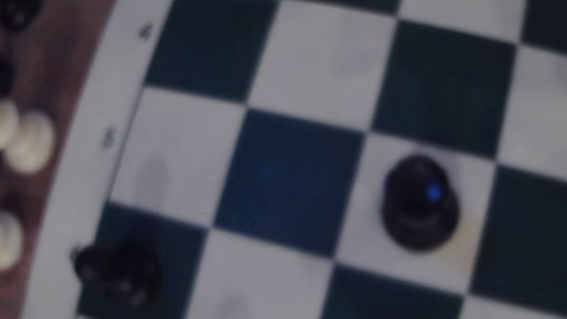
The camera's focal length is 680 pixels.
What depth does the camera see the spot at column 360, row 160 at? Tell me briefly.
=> Estimated at 188 millimeters.
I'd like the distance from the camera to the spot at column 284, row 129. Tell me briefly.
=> 195 millimeters or so.
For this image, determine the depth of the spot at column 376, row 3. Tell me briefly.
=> Close to 200 millimeters.
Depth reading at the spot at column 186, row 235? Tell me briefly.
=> Somewhere near 194 millimeters.
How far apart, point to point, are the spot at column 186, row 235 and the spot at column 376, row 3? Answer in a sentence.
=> The distance is about 89 millimeters.
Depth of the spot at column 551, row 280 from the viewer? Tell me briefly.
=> Around 167 millimeters.
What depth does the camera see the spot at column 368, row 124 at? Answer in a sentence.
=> The depth is 190 millimeters.
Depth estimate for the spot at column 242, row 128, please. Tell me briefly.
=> About 198 millimeters from the camera.
